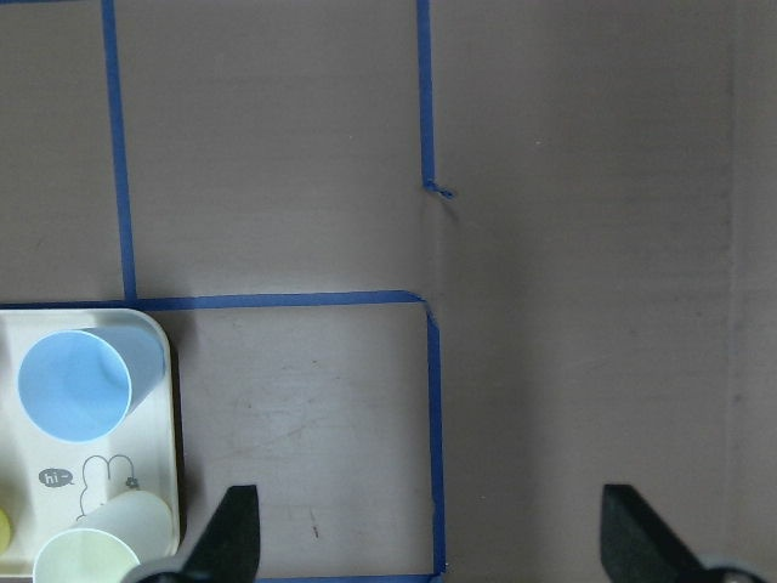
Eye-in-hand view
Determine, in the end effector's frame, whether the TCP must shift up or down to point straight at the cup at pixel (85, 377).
Down.
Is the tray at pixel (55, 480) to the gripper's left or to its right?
Left.
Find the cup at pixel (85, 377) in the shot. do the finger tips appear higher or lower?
Lower.
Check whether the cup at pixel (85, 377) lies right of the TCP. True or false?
False.
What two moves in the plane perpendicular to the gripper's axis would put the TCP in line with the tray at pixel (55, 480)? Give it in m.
Left: 0.29 metres; down: 0.13 metres.
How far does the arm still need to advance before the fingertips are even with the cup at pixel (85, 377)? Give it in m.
0.27 metres.
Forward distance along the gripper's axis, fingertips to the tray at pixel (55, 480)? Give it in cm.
29 centimetres.
